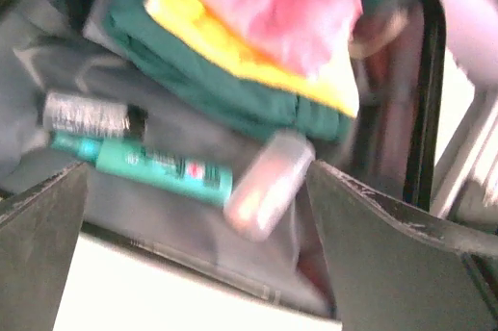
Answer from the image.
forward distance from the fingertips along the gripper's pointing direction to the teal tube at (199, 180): 10.4 cm.
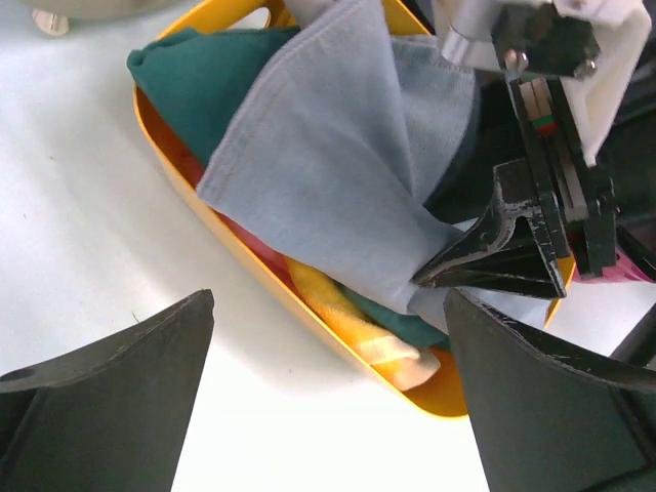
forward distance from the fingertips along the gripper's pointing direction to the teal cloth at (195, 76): 13.1 cm.
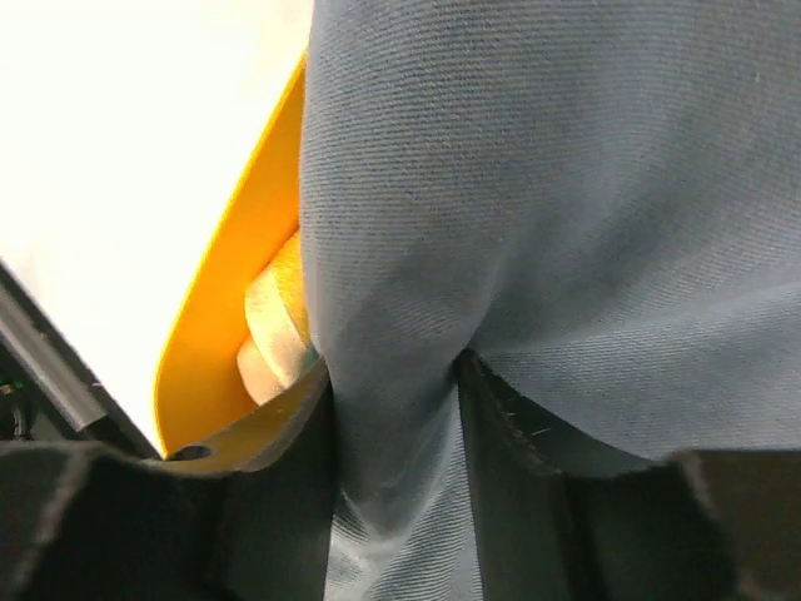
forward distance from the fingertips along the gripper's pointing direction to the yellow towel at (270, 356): 2.4 cm.
